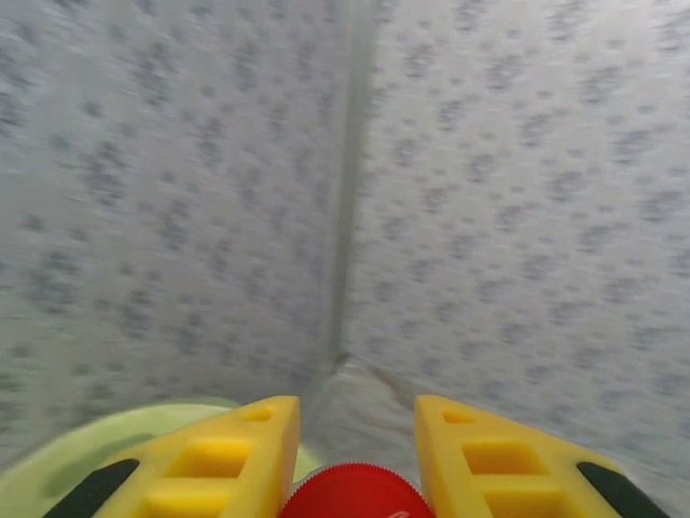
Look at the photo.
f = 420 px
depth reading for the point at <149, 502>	0.057 meters.
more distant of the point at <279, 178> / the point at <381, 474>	The point at <279, 178>.
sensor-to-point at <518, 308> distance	0.679 meters.
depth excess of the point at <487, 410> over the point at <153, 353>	0.370 meters.
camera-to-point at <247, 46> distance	0.415 meters.
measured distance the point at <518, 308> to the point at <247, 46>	0.539 meters.
